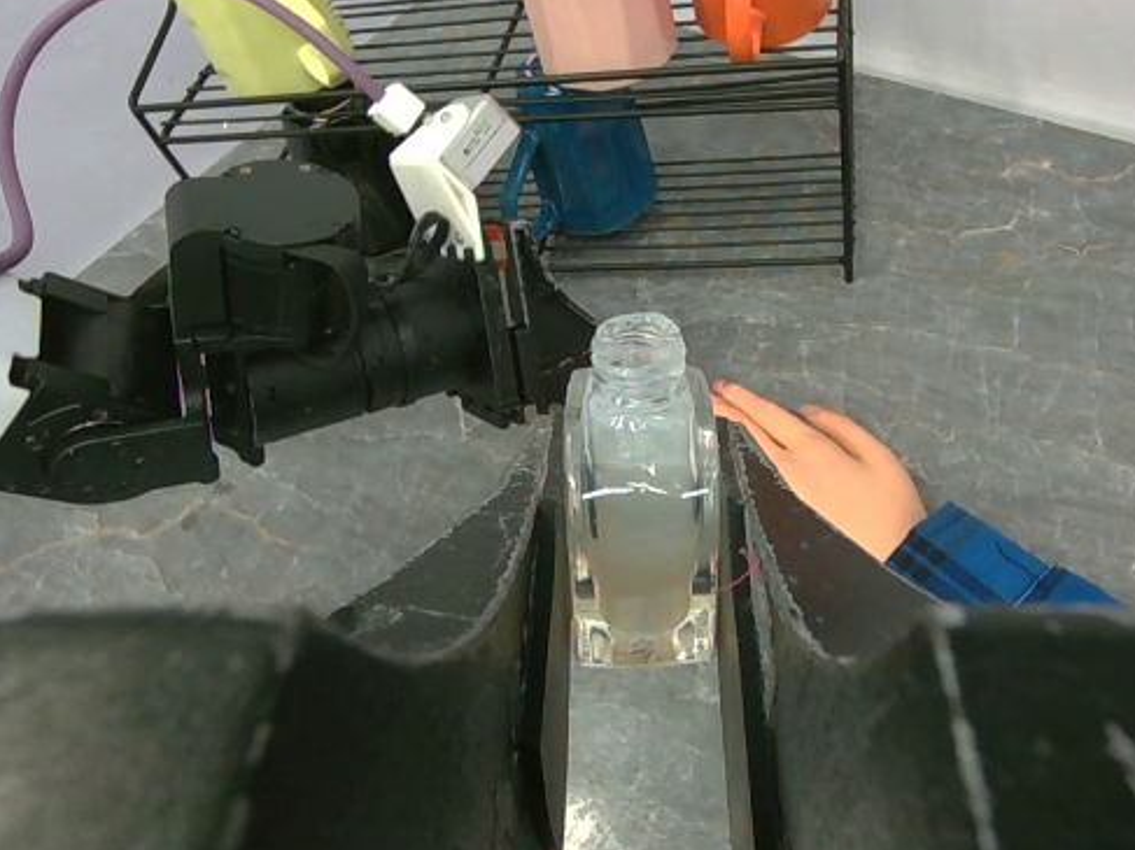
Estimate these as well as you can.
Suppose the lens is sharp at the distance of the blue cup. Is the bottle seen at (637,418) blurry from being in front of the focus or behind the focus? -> in front of the focus
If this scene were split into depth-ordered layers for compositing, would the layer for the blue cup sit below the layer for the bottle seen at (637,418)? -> yes
